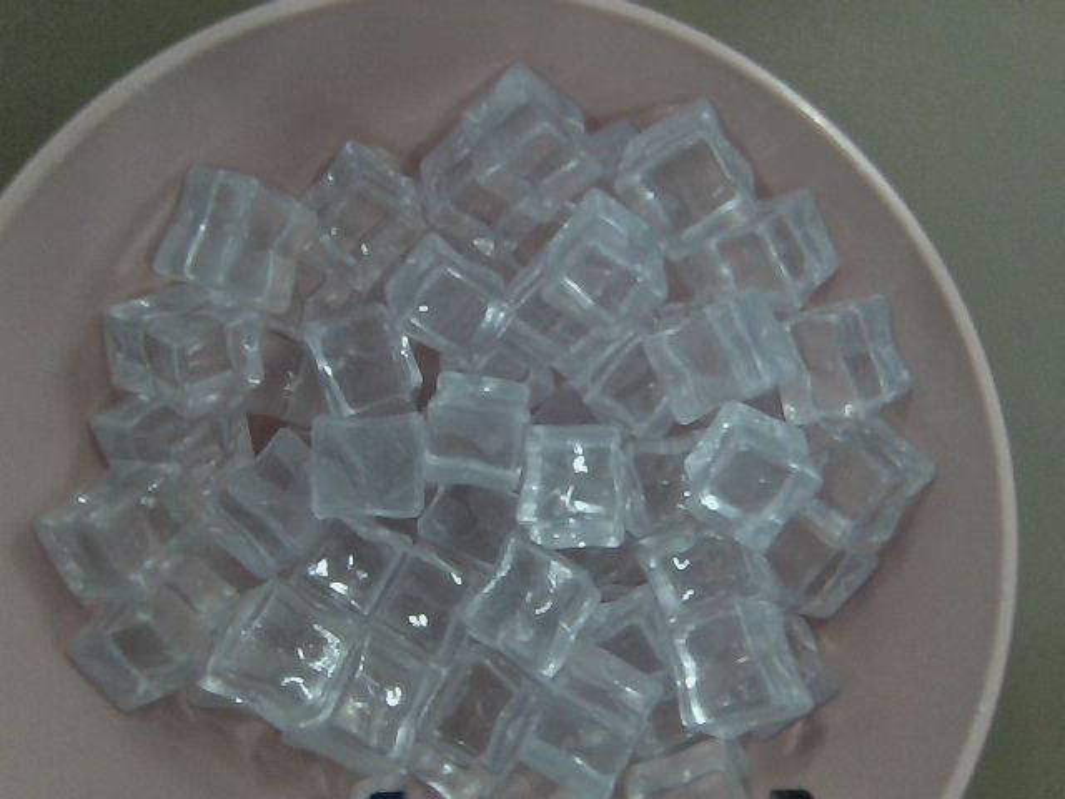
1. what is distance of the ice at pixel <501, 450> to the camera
It's 18.2 centimeters away.
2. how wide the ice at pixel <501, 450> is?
That'd be about 2.3 centimeters.
